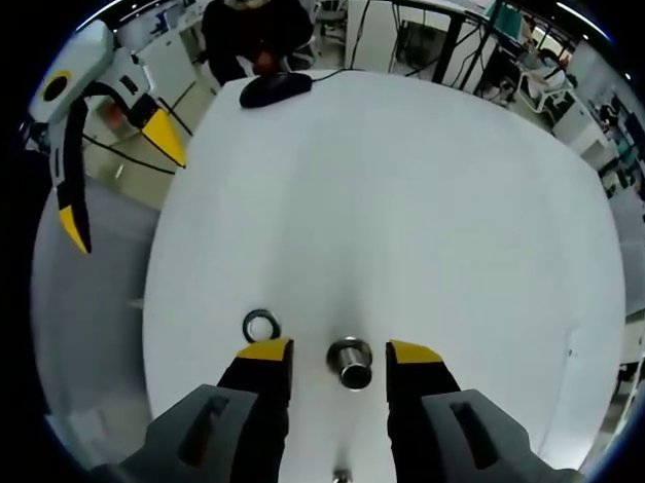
| front-most of the washer seen at (261, 326), the large upright bolt seen at (351, 364) | large upright bolt |
| depth of the spot at (338, 304) (centimetres) | 17 |
| additional distance the spot at (302, 170) beyond the spot at (216, 294) (centimetres) | 4 |
| distance camera to the spot at (469, 188) (centimetres) | 21 |
| the spot at (258, 169) z-depth (centimetres) | 22 |
